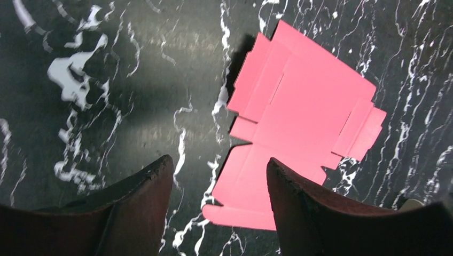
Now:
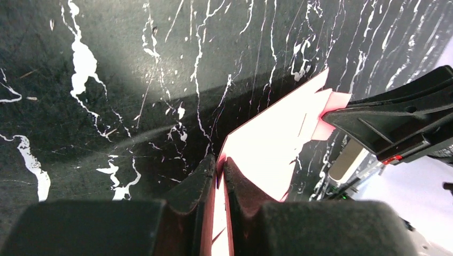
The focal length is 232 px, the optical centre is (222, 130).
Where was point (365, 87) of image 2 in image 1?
[412, 156]
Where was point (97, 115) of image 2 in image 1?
[219, 128]
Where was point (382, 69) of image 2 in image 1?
[429, 142]
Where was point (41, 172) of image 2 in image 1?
[183, 154]
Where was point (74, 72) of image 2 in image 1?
[217, 101]
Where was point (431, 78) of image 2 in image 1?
out of view
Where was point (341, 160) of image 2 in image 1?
hidden
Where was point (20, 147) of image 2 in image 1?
[181, 136]
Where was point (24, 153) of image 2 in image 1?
[181, 140]
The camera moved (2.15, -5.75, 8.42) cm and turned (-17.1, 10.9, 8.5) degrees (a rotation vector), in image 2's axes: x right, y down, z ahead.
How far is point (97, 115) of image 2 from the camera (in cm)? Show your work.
Match in image 1: (219, 128)
Lens distortion: small
Corrected for the turn = (219, 128) rotated by (17.1, -10.9, -8.5) degrees = (167, 60)
Parallax in x = 167 - 97 = 70 px
Pixels from centre = 167 - 222 = -55 px
Depth = (focal length * move right - pixels from centre * move ahead) / parallax = (232 * 2.15 - (-55) * 8.42) / 70 = (498.8 - (-463.1)) / 70 = 961.9 / 70 = 13.7 cm
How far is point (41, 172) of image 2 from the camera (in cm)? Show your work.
Match in image 1: (183, 154)
Lens distortion: small
Corrected for the turn = (183, 154) rotated by (17.1, -10.9, -8.5) degrees = (134, 93)
Parallax in x = 134 - 41 = 93 px
Pixels from centre = 134 - 222 = -88 px
Depth = (focal length * move right - pixels from centre * move ahead) / parallax = (232 * 2.15 - (-88) * 8.42) / 93 = (498.8 - (-740.96)) / 93 = 1239.76 / 93 = 13.3 cm
